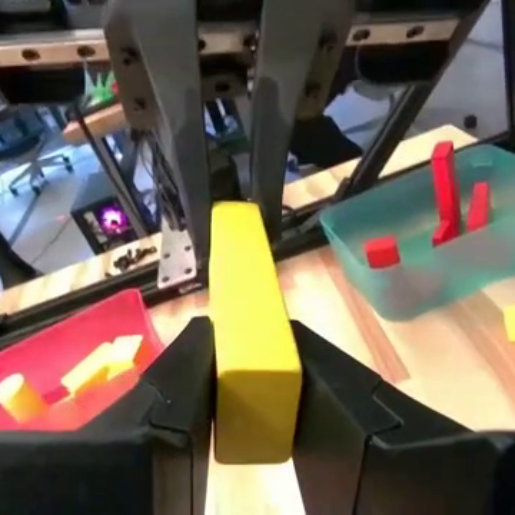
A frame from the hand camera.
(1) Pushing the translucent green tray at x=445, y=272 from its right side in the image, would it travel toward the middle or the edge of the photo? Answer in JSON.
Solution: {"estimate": "the middle"}
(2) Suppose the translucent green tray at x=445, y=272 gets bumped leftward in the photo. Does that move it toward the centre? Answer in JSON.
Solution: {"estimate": "yes"}
